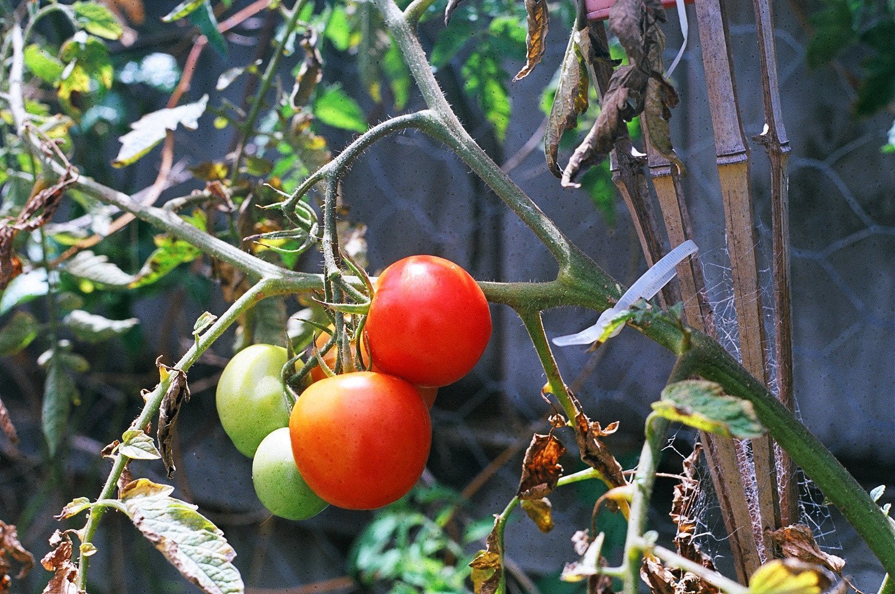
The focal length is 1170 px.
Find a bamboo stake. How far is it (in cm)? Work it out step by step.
Pixel: (702, 318)
Edges: (644, 135), (745, 583)
Span in pixels = sqrt((745 - 644)^2 + (583 - 135)^2) = 459 px
Actual span ≈ 20.7 cm
Distance from the camera = focal length * actual span / span in pixels = 1170 * 20.7 / 459 = 52.8 cm
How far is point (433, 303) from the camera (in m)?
0.499
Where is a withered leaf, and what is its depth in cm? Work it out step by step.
Pixel: (566, 104)
Edges: (553, 174), (572, 32)
Span in pixels = sqrt((572 - 553)^2 + (174 - 32)^2) = 143 px
Actual span ≈ 6.1 cm
Distance from the camera = focal length * actual span / span in pixels = 1170 * 6.1 / 143 = 49.9 cm
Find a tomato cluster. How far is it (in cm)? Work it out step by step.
Pixel: (359, 406)
Edges: (257, 489), (477, 288)
Span in pixels = sqrt((477 - 257)^2 + (489 - 288)^2) = 298 px
Actual span ≈ 12.8 cm
Distance from the camera = focal length * actual span / span in pixels = 1170 * 12.8 / 298 = 50.3 cm
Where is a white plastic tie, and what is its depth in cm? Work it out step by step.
Pixel: (633, 294)
Edges: (557, 345), (694, 245)
Span in pixels = sqrt((694 - 557)^2 + (345 - 245)^2) = 170 px
Actual span ≈ 7.1 cm
Distance from the camera = focal length * actual span / span in pixels = 1170 * 7.1 / 170 = 48.9 cm
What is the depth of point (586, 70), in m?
0.508
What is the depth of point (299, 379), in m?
0.538
